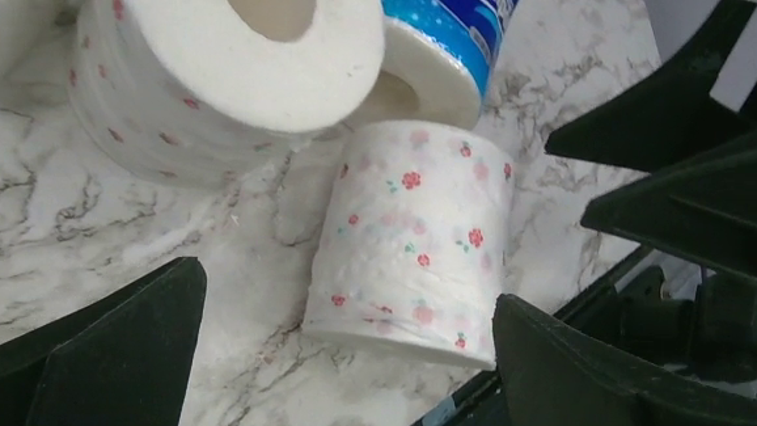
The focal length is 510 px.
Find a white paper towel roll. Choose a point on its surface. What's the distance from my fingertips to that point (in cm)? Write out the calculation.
Where the fingertips would meet: at (341, 307), depth: about 14.9 cm
White paper towel roll: at (407, 262), depth: about 24.5 cm
Ahead = object depth - fingertip depth = 24.5 - 14.9 = 9.6 cm
Right of the fingertips: about 2.7 cm
Down from the fingertips: about -0.9 cm
Distance = sqrt(ahead^2 + right^2 + down^2) = sqrt(9.6^2 + 2.7^2 + (-0.9)^2) = 10.0 cm
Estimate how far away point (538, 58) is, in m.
0.493
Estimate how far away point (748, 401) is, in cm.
7.4
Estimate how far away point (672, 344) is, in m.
0.462
